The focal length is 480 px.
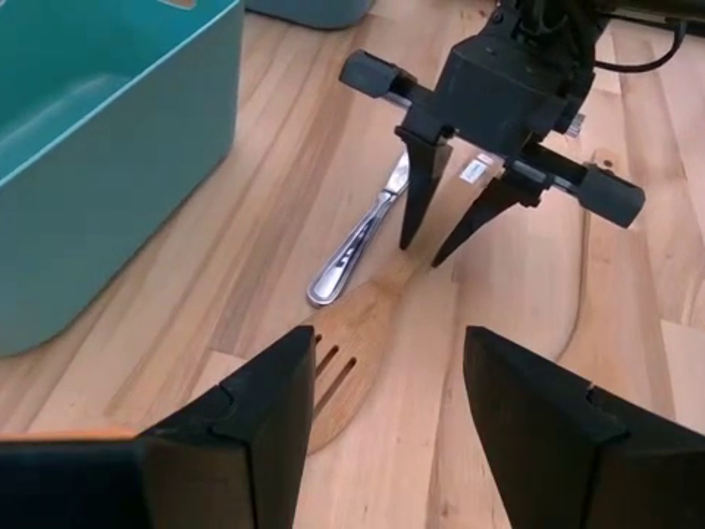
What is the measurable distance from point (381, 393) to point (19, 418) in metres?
0.185

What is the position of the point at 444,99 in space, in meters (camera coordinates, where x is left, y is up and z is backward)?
(-0.042, 0.076, -0.219)

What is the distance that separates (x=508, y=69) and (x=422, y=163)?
0.266ft

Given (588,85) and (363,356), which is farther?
(363,356)

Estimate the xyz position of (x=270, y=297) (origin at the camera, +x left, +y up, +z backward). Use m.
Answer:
(0.050, -0.020, -0.291)

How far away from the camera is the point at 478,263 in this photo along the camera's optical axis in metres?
0.325

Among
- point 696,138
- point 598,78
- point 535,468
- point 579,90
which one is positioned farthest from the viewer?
point 598,78

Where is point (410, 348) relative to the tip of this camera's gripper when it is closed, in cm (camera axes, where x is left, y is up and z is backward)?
(-2.5, -3.0, -17.2)

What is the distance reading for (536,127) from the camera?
0.202m

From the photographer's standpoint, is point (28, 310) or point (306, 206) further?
point (306, 206)

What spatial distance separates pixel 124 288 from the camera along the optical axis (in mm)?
284

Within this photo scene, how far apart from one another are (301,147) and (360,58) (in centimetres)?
11.8

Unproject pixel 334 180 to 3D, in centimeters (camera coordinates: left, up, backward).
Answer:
(1.4, 6.3, -35.8)

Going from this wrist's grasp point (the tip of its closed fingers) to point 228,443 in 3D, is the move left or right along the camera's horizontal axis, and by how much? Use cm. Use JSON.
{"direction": "left", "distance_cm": 2.5}

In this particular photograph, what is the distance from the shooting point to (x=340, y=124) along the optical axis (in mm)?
398

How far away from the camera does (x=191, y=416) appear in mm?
66

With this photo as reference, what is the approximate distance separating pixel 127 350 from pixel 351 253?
0.146m

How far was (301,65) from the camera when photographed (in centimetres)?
44.2

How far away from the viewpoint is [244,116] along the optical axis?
1.281ft

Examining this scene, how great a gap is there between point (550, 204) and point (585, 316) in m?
0.098

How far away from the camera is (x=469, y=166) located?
383 millimetres

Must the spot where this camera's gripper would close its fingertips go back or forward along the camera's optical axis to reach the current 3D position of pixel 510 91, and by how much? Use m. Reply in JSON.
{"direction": "forward", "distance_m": 0.090}

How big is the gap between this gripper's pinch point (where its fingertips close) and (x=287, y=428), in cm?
3.7

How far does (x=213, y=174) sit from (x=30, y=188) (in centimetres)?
16.7

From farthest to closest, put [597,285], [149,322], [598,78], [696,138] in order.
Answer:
[598,78]
[696,138]
[597,285]
[149,322]

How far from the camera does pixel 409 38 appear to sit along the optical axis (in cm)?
49.0

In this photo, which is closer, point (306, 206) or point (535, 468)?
point (535, 468)
